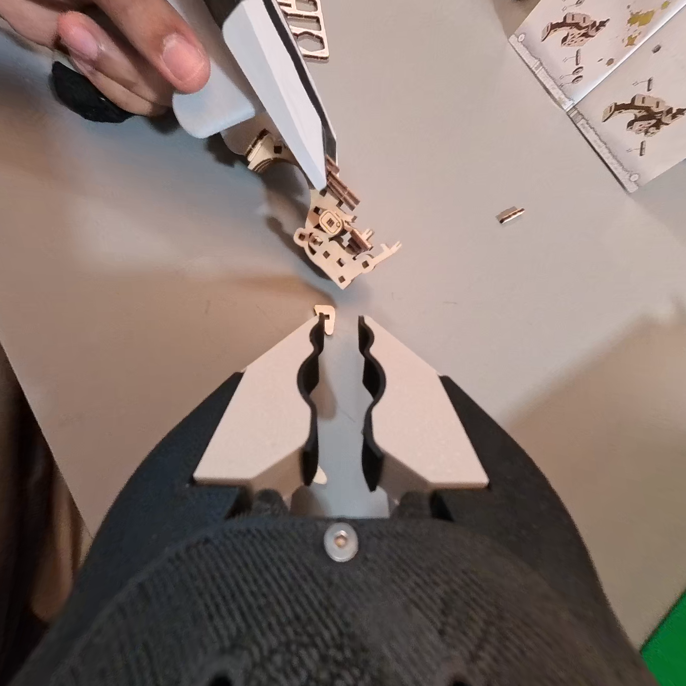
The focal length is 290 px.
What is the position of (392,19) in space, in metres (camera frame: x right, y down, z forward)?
(0.041, -0.266, 0.237)

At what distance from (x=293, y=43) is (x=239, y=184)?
0.074m

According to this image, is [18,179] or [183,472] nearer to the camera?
[183,472]

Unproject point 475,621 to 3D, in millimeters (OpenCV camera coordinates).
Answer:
(19, 40, 41)

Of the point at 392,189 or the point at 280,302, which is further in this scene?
the point at 392,189

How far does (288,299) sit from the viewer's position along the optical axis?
0.167 metres

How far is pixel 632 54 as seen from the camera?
21.6 centimetres

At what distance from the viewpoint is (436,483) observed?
6.3cm

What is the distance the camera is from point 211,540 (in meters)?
0.050

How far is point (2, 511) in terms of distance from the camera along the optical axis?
0.127 metres

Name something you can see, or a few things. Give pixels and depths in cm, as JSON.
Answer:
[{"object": "model", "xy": [334, 241], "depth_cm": 14.8}, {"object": "cut-out wooden sheet", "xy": [308, 29], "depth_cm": 21.3}]

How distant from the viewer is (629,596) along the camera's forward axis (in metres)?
0.162

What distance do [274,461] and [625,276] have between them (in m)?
0.286

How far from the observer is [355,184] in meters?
0.194

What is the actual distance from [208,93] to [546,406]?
0.247 metres

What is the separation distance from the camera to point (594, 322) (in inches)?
7.99

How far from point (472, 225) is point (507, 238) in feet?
0.092

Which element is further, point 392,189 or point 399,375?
point 392,189
